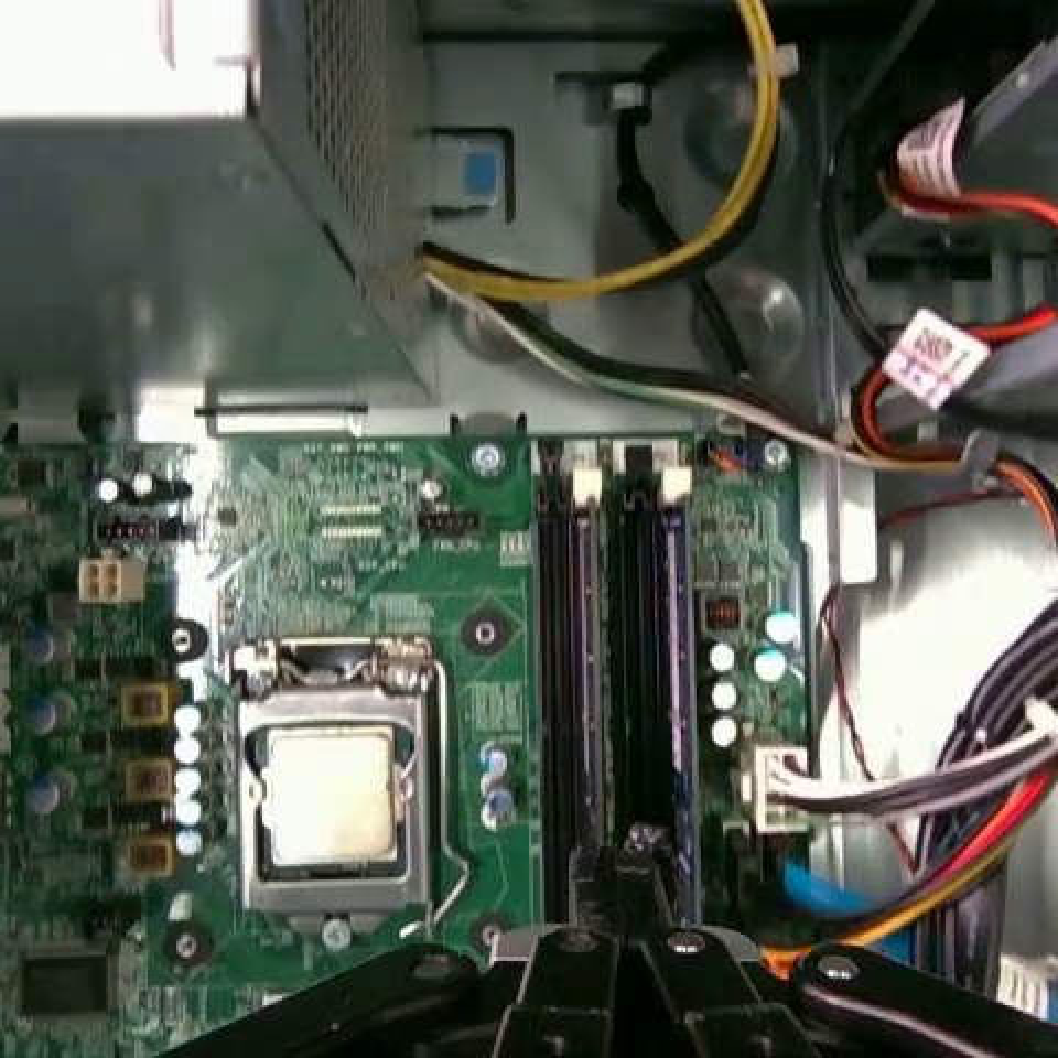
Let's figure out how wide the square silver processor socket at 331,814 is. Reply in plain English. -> To fit around the square silver processor socket at 331,814, the fingers should spread 3.1 cm.
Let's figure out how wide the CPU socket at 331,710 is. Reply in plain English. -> To fit around the CPU socket at 331,710, the fingers should spread 4.6 cm.
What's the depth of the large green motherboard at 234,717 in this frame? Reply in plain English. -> Looking through the camera, the large green motherboard at 234,717 is about 21.3 cm away.
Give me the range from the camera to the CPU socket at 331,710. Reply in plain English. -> Along the camera's viewing axis, the CPU socket at 331,710 is 21.1 cm out.
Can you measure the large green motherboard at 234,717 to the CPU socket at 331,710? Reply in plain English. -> Straight-line distance, the large green motherboard at 234,717 to the CPU socket at 331,710: 2.4 cm.
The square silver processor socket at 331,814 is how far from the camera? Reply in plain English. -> The z-distance from the camera to the square silver processor socket at 331,814 is 21.0 cm.
